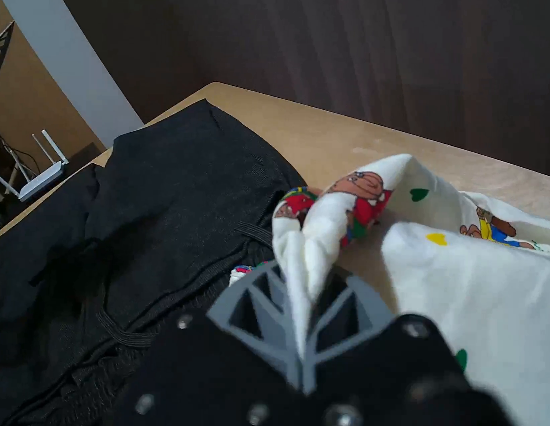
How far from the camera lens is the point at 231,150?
40.5cm

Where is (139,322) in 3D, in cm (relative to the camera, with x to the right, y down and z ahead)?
(-10.4, 8.5, 25.5)

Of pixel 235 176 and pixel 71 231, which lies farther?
pixel 71 231

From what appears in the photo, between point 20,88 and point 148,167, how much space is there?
69.62 inches

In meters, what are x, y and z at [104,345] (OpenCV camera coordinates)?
(-0.133, 0.105, 0.255)

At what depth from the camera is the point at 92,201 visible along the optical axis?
466 millimetres

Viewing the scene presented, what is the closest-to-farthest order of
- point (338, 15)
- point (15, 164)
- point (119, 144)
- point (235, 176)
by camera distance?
point (235, 176), point (119, 144), point (338, 15), point (15, 164)

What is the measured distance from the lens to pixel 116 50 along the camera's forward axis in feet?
6.239

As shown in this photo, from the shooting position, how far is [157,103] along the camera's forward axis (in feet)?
7.141

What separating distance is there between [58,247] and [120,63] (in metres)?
1.981

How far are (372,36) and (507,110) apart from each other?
0.431m

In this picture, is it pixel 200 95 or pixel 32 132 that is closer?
pixel 200 95

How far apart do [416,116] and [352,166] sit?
0.779 metres

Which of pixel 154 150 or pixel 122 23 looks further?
pixel 122 23

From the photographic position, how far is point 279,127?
43.3 cm

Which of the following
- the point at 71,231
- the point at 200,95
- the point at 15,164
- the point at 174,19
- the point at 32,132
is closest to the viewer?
the point at 71,231

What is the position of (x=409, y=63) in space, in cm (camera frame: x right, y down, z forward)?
(38.2, -41.7, 83.8)

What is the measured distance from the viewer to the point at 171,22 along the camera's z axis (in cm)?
195.7

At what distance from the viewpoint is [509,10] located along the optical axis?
540 millimetres

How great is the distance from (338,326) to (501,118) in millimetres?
895

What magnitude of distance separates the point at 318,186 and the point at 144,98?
2.164m

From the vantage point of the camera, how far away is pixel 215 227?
300 mm

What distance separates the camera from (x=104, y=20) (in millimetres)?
1793
